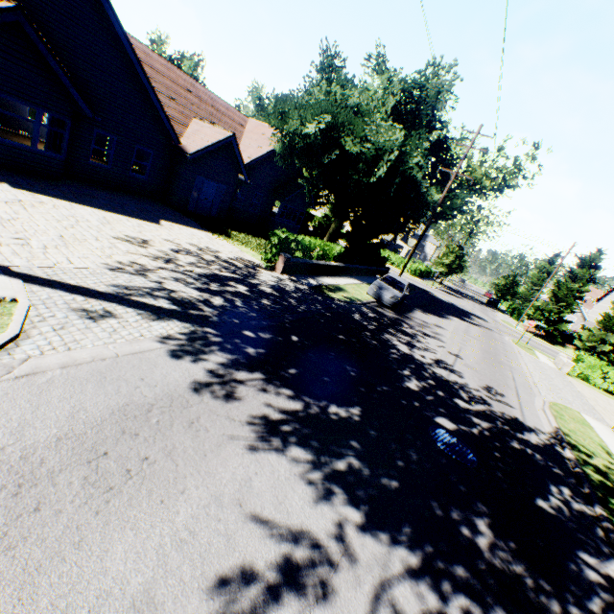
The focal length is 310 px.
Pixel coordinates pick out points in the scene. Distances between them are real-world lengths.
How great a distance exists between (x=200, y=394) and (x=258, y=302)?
5.09 metres

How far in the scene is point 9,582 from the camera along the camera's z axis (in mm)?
2443

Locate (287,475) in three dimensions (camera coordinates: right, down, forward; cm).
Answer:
(-29, 244, 445)

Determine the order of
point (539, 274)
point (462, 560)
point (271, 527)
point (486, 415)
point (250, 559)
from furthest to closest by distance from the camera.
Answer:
1. point (539, 274)
2. point (486, 415)
3. point (462, 560)
4. point (271, 527)
5. point (250, 559)

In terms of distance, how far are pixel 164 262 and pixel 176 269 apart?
493mm

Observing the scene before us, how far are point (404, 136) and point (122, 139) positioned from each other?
57.1 ft

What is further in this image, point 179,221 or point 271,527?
point 179,221

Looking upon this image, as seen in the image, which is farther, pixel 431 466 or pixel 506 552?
pixel 431 466

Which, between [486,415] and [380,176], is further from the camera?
[380,176]

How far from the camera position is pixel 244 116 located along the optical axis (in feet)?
86.5

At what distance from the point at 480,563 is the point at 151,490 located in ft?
15.4

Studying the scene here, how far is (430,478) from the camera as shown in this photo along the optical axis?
18.8 feet

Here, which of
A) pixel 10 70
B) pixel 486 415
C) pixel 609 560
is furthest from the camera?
pixel 10 70

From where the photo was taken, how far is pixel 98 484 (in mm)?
3322

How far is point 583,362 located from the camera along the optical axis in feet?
76.4

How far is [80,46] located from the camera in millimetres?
12719

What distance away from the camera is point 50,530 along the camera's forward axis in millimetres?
2824

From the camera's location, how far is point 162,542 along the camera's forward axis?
309 cm

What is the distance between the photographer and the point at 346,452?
213 inches

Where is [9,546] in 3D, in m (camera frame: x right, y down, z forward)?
(-2.55, 2.05, 2.62)

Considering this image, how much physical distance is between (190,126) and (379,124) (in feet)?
38.1

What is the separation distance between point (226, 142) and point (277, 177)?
8.04m

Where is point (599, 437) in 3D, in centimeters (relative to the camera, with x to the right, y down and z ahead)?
(1134, 508, 1191)
